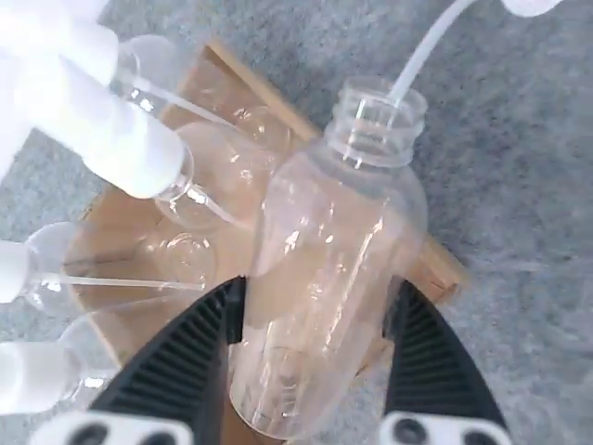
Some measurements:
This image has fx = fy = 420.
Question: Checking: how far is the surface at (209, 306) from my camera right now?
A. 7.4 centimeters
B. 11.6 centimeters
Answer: B

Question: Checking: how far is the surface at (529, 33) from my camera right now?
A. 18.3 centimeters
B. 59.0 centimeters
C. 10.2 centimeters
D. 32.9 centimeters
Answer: A

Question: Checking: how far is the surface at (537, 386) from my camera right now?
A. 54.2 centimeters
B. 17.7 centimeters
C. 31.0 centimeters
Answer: B

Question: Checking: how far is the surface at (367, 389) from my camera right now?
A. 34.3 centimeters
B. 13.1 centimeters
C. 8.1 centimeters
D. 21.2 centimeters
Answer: D

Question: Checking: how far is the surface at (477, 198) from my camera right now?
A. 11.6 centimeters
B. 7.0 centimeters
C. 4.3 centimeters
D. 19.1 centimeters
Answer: D

